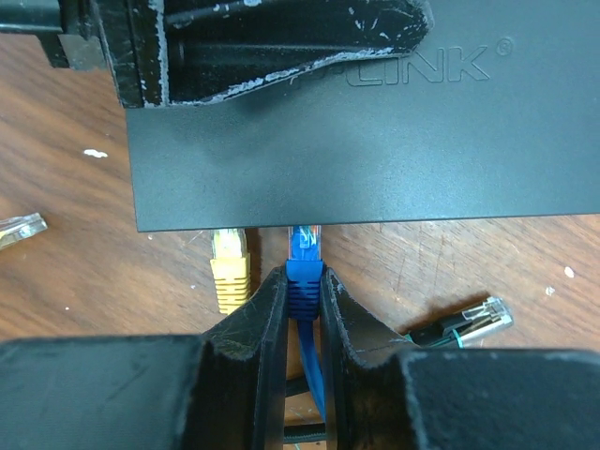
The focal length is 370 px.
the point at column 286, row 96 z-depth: 119 millimeters.
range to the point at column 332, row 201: 122 millimeters.
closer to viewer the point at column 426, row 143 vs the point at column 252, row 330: The point at column 252, row 330.
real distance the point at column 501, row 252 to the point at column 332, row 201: 77 millimeters.
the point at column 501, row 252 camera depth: 148 millimeters.
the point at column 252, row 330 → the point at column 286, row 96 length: 75 millimeters.
